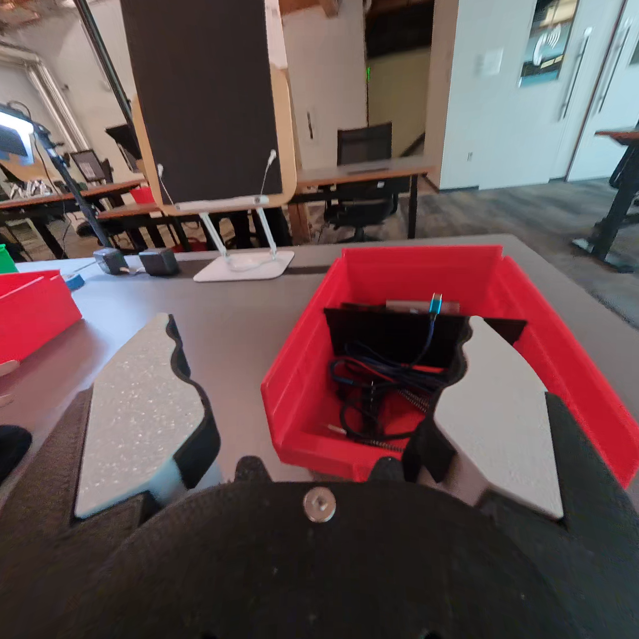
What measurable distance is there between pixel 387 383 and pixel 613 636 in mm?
237

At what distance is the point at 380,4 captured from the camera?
4678 millimetres

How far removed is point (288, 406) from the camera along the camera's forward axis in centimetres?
22.2

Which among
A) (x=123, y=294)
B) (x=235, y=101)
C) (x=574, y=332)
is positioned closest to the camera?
(x=574, y=332)

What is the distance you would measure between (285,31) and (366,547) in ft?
23.761

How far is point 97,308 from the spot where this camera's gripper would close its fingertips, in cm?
65.2

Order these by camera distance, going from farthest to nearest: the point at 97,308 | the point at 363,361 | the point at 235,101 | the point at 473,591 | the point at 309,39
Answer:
the point at 309,39
the point at 97,308
the point at 235,101
the point at 363,361
the point at 473,591

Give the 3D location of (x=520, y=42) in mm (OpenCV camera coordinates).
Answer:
(2400, -3315, 3204)

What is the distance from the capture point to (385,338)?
0.994ft

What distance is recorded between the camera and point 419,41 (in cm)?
472.0

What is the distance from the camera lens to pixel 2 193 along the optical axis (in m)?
3.966

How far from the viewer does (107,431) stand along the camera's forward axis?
66mm

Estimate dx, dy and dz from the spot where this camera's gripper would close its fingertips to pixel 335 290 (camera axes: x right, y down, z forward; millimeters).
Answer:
(21, -30, 209)

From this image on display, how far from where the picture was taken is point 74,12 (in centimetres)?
372.4

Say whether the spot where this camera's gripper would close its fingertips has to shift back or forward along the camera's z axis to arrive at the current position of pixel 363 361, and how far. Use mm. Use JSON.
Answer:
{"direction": "forward", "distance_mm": 152}

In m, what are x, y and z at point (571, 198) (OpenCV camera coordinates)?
(2.944, -1.413, 3.130)

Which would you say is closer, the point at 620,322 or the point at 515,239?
the point at 620,322

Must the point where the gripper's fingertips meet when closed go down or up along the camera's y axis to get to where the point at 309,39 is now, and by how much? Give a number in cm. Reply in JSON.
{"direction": "up", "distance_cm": 516.5}

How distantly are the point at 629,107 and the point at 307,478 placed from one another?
563.1cm

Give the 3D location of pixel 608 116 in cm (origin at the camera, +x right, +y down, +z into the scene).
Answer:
(364.7, -256.0, 338.3)

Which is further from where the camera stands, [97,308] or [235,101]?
[97,308]

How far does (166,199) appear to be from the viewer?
59.6cm

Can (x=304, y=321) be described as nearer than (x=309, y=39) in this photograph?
Yes

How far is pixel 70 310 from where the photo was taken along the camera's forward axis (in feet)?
1.721

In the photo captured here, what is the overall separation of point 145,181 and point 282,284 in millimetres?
2802

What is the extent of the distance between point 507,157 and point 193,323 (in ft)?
16.412

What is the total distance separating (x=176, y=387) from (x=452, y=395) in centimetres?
8.0
